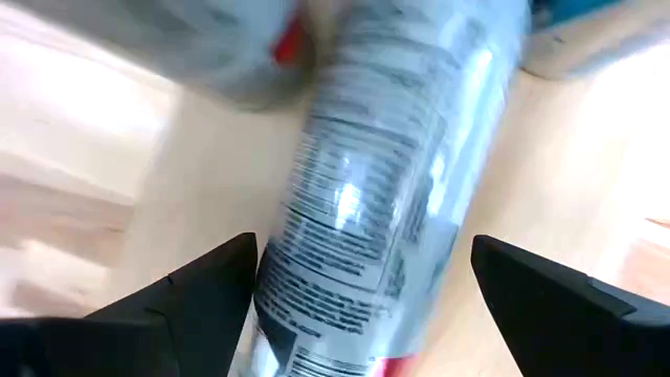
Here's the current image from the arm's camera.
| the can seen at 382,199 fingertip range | 0.03 m |
